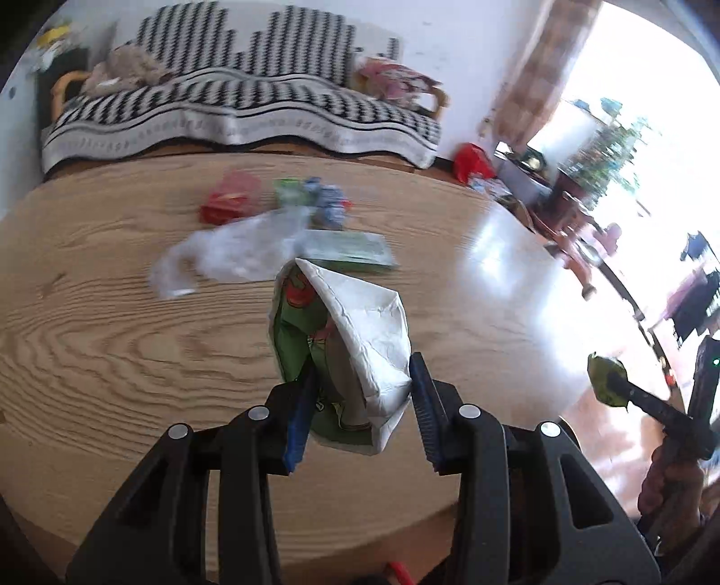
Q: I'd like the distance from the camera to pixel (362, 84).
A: 1141 mm
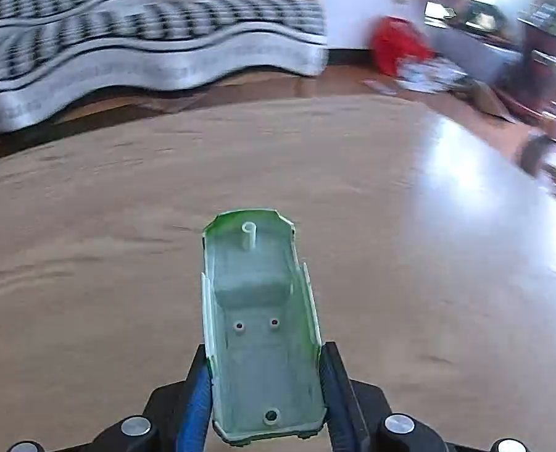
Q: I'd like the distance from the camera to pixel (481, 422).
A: 197 mm
